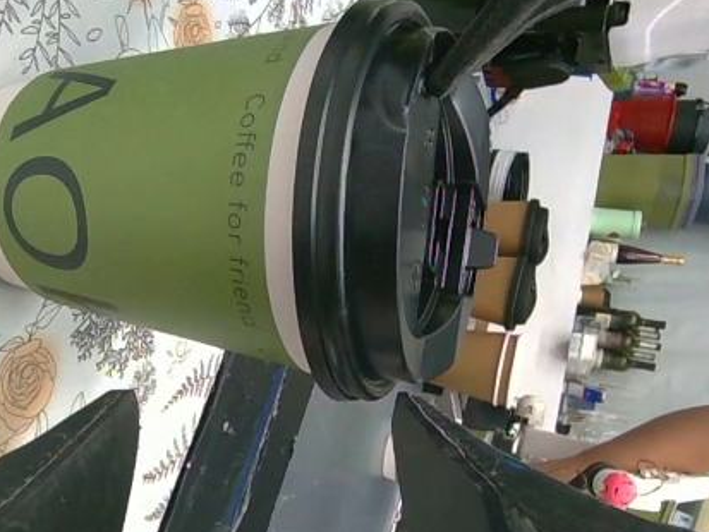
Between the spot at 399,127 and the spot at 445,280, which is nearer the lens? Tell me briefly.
It's the spot at 399,127.
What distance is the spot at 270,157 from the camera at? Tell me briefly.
Looks like 125 mm.
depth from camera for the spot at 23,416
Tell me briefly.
I'd say 197 mm.
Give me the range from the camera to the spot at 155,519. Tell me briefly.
About 278 mm from the camera.
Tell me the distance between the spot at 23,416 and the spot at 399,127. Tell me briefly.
Around 150 mm, point to point.
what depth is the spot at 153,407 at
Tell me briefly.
I'd estimate 268 mm.
